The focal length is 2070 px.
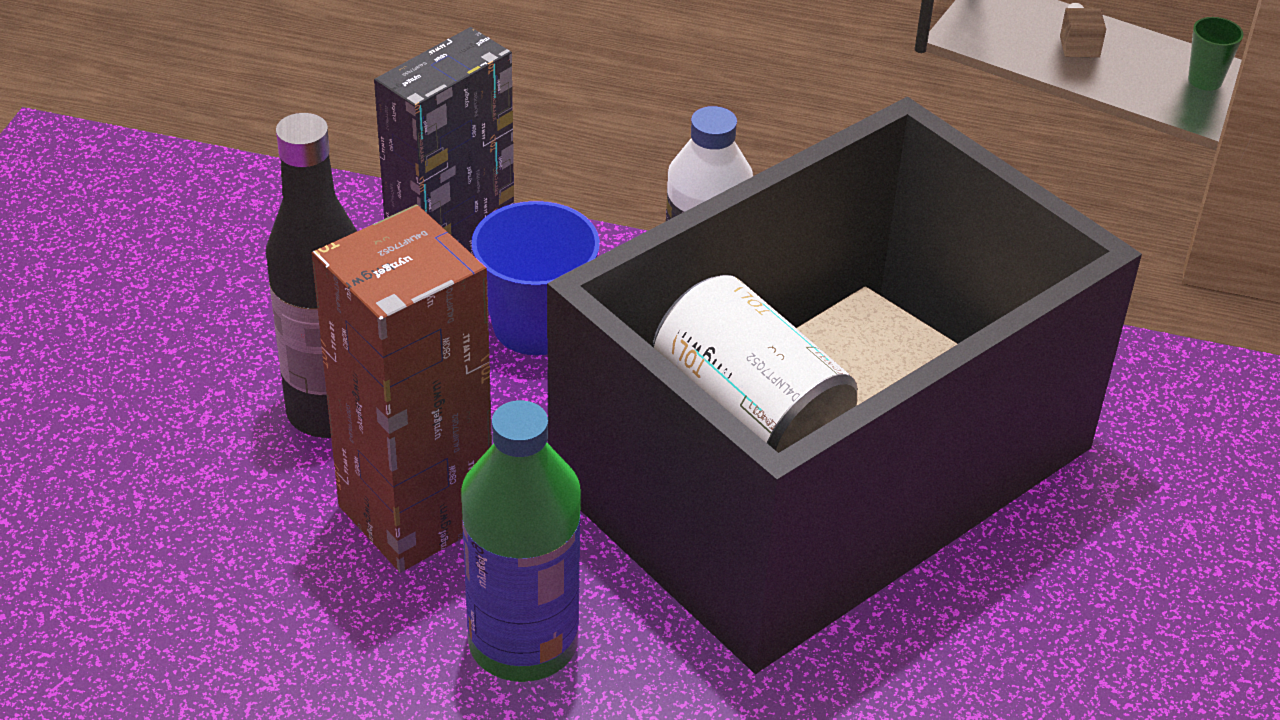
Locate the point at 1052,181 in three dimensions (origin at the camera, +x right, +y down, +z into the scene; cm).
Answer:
(55.4, -24.0, 277.4)

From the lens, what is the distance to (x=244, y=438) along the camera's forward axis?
1.351m

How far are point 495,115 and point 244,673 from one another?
41.7 centimetres

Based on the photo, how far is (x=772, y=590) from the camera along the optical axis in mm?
1177

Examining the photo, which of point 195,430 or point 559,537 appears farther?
point 195,430

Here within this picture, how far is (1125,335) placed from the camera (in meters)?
1.448

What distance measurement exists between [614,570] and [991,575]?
0.770 feet

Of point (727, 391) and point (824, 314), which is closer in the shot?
point (727, 391)

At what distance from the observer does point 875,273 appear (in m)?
1.432

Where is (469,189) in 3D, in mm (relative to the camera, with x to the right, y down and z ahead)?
(-117, -117, 1417)

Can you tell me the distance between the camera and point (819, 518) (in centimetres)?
116.5

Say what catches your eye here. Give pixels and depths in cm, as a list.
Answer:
- bottle (521, 550): 113.4 cm
- box (448, 133): 136.9 cm

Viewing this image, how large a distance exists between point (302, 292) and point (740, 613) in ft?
1.087

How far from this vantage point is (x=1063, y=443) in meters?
1.332

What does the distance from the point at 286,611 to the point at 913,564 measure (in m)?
0.386

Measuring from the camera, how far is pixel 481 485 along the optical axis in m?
1.129

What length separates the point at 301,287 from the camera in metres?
1.262

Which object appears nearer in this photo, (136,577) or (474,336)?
(474,336)
